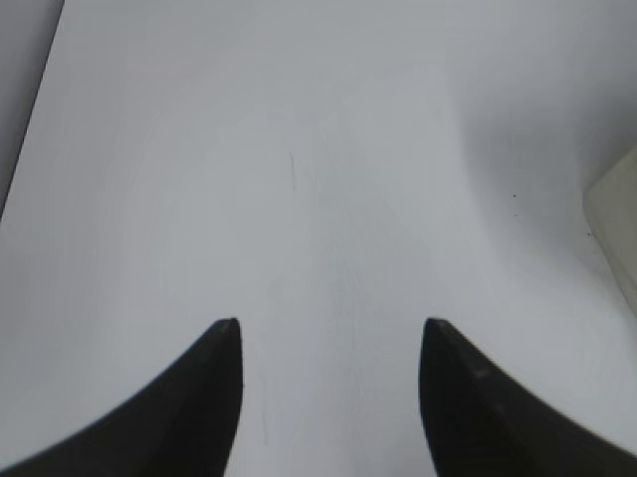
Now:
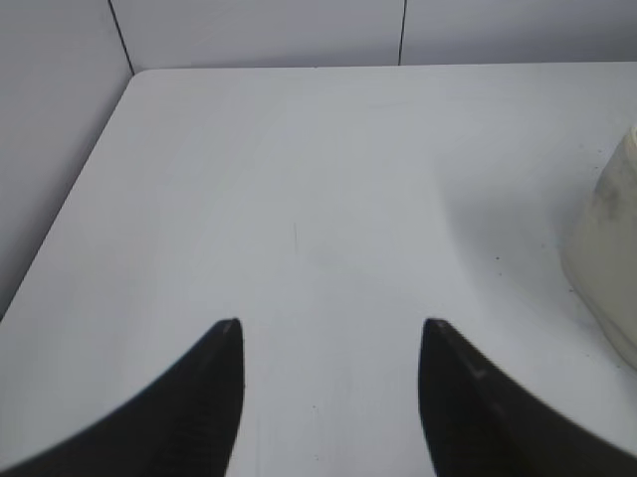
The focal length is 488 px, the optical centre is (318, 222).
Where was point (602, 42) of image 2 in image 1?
out of view
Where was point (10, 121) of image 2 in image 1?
out of view
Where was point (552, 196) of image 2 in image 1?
[582, 114]
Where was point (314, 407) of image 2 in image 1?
[320, 372]
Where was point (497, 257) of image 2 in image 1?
[514, 196]
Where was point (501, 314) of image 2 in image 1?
[513, 264]
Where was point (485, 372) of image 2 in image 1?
on the gripper
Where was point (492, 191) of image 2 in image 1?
[514, 109]
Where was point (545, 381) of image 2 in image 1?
[554, 338]
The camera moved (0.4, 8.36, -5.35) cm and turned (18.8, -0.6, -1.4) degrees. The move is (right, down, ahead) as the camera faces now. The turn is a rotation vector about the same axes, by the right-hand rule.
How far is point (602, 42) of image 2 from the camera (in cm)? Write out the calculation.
Match in image 1: out of view, so can't triangulate
Estimated depth ≈ 70.9 cm
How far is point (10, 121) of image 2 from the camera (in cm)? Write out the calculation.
Match in image 1: out of view, so can't triangulate
Estimated depth ≈ 44.9 cm
